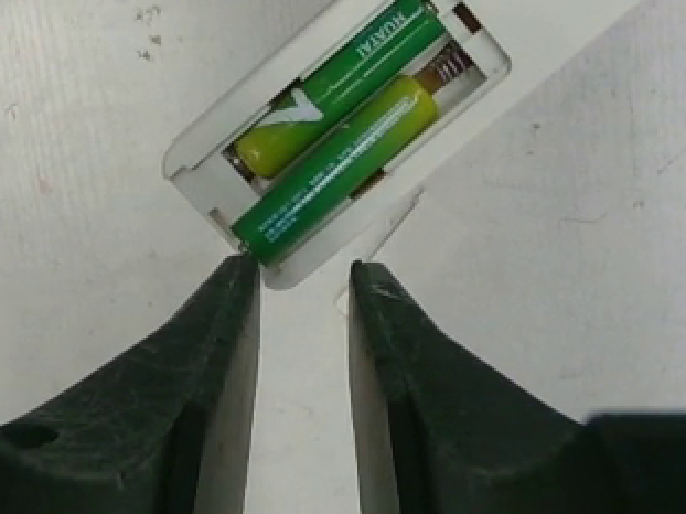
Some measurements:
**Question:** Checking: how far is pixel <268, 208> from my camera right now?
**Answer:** 15.7cm

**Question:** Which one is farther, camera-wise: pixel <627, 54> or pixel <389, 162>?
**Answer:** pixel <627, 54>

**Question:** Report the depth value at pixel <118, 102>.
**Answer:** 34.5cm

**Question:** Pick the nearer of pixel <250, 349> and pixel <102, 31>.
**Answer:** pixel <250, 349>

